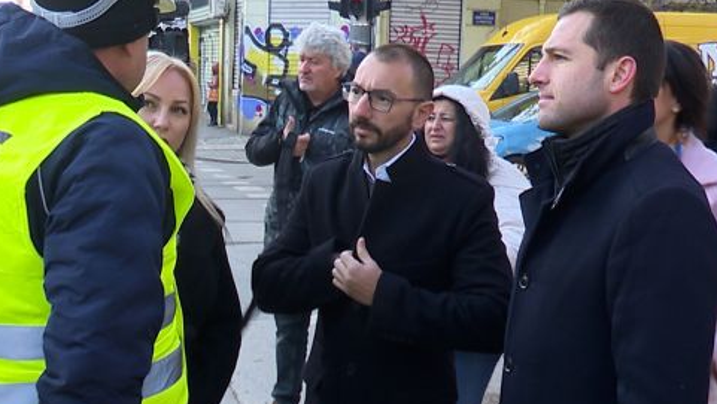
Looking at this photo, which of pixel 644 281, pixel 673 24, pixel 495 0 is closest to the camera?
pixel 644 281

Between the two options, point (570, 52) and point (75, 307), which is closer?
point (75, 307)

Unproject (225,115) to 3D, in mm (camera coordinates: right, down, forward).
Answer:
(-3510, -2286, 27188)

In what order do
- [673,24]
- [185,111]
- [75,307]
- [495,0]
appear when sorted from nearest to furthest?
[75,307]
[185,111]
[673,24]
[495,0]

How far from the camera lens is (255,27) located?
79.1 feet

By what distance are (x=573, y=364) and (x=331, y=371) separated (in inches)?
44.8

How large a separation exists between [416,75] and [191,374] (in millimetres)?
1147

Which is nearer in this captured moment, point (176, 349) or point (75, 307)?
point (75, 307)

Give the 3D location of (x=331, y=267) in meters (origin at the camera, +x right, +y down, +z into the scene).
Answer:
(-0.08, 0.19, 3.03)

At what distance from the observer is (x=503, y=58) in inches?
539

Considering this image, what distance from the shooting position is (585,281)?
2.07 meters

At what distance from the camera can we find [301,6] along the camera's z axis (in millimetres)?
23701

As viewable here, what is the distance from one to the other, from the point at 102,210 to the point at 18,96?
321mm

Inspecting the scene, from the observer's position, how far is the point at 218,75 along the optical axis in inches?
1086

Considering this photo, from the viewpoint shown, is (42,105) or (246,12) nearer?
(42,105)

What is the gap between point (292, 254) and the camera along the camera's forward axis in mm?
3329

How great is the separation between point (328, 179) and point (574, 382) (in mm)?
1384

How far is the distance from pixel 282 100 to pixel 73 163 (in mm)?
3763

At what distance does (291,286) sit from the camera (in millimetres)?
3116

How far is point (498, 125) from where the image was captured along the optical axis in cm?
1174

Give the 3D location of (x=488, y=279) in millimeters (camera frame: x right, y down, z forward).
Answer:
(377, 226, 3018)

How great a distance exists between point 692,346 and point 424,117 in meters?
1.42

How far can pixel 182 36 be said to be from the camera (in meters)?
4.41
